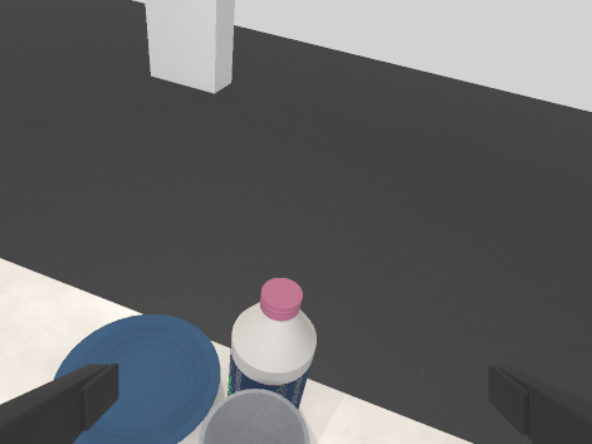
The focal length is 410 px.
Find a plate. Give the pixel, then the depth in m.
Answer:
(151, 385), 0.393 m

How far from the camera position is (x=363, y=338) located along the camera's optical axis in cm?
144.8

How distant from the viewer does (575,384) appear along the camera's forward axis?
1421 millimetres

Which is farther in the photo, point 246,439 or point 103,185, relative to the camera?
point 103,185

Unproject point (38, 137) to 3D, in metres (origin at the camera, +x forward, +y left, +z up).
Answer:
(2.183, 1.352, 0.441)

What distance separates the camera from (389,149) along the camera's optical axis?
2.657m

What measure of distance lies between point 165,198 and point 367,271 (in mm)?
979

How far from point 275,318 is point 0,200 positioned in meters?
1.919

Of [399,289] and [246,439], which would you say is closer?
[246,439]

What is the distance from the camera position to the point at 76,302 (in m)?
0.460

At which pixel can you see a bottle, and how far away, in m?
(273, 344), 0.299 m

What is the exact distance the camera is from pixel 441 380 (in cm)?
135.9

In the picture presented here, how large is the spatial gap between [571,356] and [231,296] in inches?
49.82

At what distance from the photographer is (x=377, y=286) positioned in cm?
166.4

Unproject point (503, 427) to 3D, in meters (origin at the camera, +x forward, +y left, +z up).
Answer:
(1.260, -0.634, -0.626)

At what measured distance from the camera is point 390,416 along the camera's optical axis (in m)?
0.405

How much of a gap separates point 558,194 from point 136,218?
7.811 ft

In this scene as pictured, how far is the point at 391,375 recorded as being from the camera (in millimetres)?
1348

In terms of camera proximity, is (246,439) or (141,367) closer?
(246,439)
